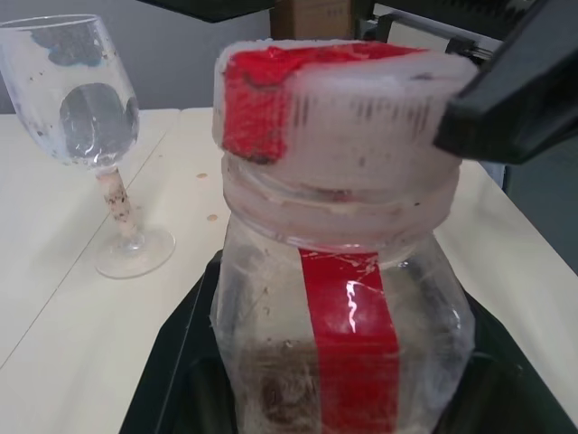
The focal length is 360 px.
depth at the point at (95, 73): 22.1 centimetres
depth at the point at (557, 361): 21.9 centimetres
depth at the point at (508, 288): 26.7 centimetres
